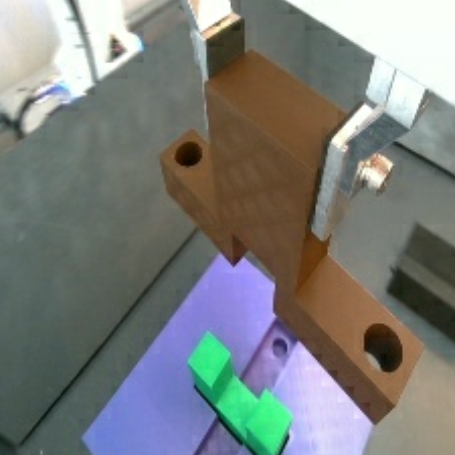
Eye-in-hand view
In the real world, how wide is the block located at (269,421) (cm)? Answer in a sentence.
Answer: From the image, the width of the block located at (269,421) is estimated at 3.3 cm.
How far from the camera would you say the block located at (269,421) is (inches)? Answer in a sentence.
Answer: From the lens, the block located at (269,421) is about 10.8 in away.
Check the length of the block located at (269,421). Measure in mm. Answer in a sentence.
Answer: In real life, the block located at (269,421) is about 47 mm long.
